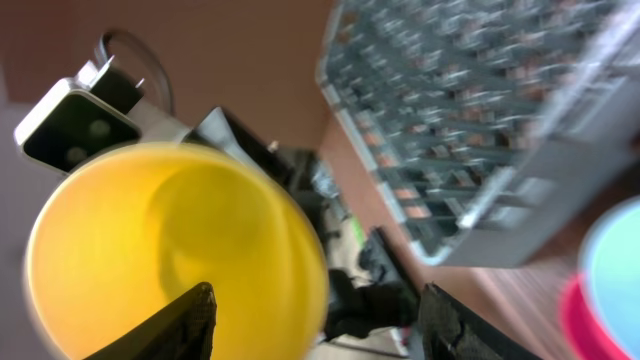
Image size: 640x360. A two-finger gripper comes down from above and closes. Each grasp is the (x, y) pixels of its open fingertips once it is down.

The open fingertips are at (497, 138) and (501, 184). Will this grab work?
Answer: No

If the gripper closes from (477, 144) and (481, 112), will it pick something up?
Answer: Yes

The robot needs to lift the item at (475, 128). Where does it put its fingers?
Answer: [[470, 140], [474, 112]]

